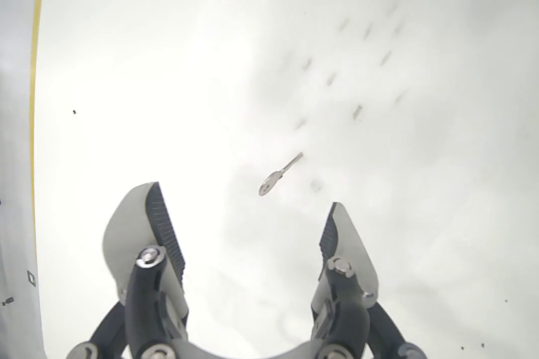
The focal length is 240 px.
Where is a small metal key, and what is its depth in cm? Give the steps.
Position in the image: (273, 178)
Edge pixels: (259, 194), (292, 158)
Size in the image = √((292 − 259)² + (194 − 158)²) = 49 px
Actual size ≈ 3.5 cm
Depth = focal length × actual size / size in the image = 240 × 3.5 / 49 = 17.1 cm
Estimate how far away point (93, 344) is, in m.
0.07
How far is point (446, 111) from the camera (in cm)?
12.8
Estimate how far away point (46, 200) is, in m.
0.28
